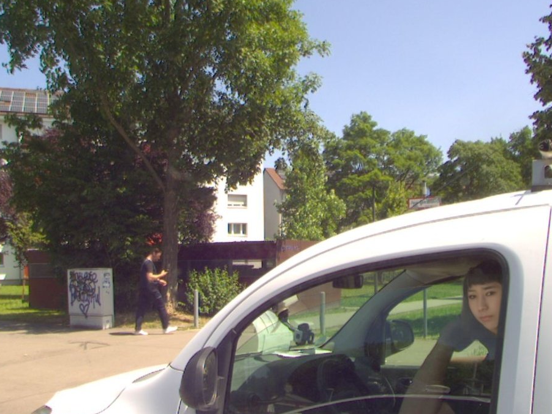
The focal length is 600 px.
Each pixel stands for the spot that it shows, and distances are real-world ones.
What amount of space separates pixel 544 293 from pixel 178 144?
47.0 ft

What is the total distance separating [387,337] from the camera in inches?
129

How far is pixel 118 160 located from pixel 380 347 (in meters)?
13.1

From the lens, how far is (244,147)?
49.4 ft

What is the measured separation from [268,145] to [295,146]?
104 inches

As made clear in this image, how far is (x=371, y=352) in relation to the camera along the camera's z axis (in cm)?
331

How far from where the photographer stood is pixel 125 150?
15.6m

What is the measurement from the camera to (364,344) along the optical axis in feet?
11.0

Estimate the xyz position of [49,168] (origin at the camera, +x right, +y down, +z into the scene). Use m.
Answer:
(-6.12, -1.01, 16.02)

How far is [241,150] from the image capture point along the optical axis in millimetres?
14908

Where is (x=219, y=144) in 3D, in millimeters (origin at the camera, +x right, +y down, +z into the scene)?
(-1492, -1519, 15744)

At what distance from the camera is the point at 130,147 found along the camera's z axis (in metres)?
16.3

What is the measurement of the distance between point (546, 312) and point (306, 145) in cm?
1718

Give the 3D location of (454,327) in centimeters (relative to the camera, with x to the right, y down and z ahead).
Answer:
(54, 35, 182)

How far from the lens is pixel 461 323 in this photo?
1.87 meters

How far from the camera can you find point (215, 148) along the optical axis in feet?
51.8
